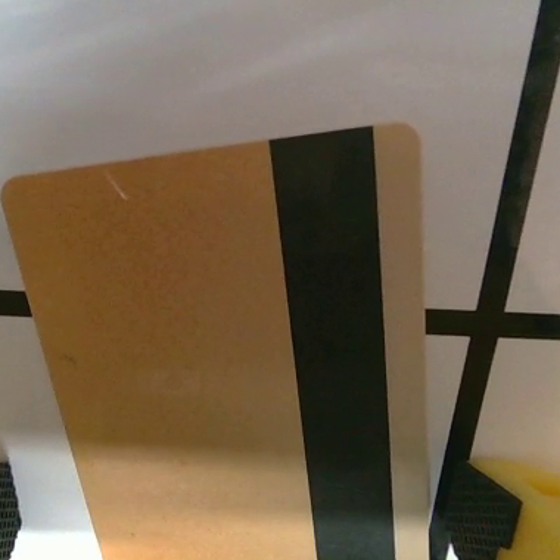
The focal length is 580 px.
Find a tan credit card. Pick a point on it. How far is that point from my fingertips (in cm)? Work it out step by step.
Where the fingertips would meet: pixel (232, 492), depth ≈ 9.3 cm
Tan credit card: pixel (224, 294), depth ≈ 8.0 cm
Forward = object depth − fingertip depth = 8.0 − 9.3 = -1.3 cm
Right of the fingertips ≈ -0.1 cm
Down from the fingertips ≈ -3.2 cm
Total distance = √(forward² + right² + down²) = √((-1.3)² + (-0.1)² + (-3.2)²) = 3.5 cm
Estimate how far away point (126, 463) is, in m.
0.091
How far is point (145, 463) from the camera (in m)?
0.091
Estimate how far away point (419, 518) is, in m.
0.094
